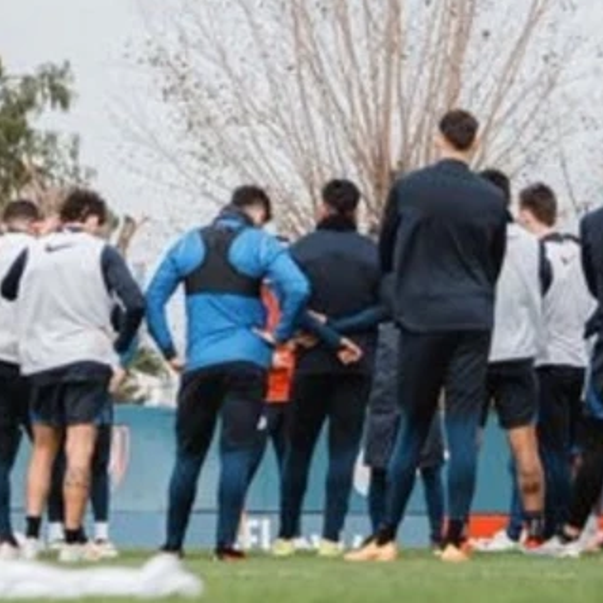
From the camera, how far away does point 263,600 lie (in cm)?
1344

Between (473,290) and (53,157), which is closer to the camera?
(473,290)

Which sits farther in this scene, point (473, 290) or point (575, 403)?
point (575, 403)

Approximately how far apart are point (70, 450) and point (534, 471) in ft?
11.6

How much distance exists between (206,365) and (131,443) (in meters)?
11.2

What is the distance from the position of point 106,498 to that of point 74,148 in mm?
31487

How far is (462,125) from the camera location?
20029mm

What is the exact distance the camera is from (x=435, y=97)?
49.5 m

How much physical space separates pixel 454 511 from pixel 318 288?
12.9 ft

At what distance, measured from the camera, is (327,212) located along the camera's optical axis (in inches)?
961

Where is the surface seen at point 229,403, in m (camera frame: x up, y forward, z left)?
(-0.58, 21.50, 0.41)

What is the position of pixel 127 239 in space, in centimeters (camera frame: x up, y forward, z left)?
(75, 4546, 208)

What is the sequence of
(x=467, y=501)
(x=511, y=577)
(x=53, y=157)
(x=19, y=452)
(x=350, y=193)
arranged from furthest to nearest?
(x=53, y=157)
(x=19, y=452)
(x=350, y=193)
(x=467, y=501)
(x=511, y=577)

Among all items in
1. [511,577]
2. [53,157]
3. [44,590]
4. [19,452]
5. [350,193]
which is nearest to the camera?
[44,590]

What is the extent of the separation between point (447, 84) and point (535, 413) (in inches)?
983

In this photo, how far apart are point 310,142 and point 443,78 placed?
8.23 feet

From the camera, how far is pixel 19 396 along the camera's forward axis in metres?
22.9

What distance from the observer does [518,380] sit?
23972mm

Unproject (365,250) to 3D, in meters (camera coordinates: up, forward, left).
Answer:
(0.32, 24.03, -0.41)

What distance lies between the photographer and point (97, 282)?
71.2 feet

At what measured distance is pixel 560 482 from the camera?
24.7 meters

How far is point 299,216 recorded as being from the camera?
52700 mm

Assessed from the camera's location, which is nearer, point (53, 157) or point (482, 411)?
point (482, 411)
